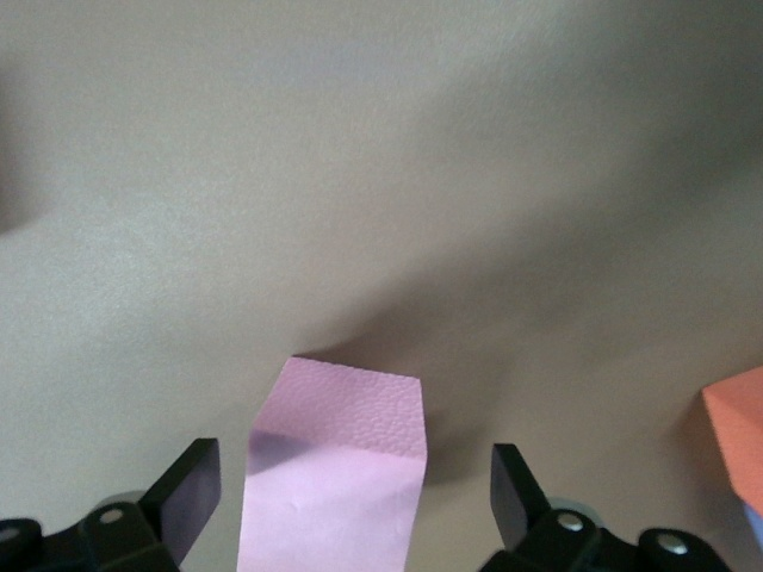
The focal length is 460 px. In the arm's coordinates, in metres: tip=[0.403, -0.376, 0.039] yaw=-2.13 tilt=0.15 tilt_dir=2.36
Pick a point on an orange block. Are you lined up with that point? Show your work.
Orange block: at (738, 435)
Where the gripper would land: (356, 465)
Gap right in the picture ~ 0.152 m
Gap up in the picture ~ -0.003 m
Picture right, in the arm's axes = (cos(yaw), sin(yaw)) = (cos(-2.13), sin(-2.13)) = (-0.531, -0.848)
Picture up, in the arm's axes = (-sin(yaw), cos(yaw)) = (0.848, -0.531)
Move = gap right * picture right + gap up * picture up = 0.152 * (-0.531, -0.848) + (-0.003) * (0.848, -0.531) = (-0.083, -0.127) m
Target = tip + move = (0.403, -0.376) + (-0.083, -0.127) = (0.320, -0.503) m
Length of the move = sqrt((-0.083)**2 + (-0.127)**2) = 0.152 m
Lined up (within 0.02 m)? 0.152 >= 0.02, so no
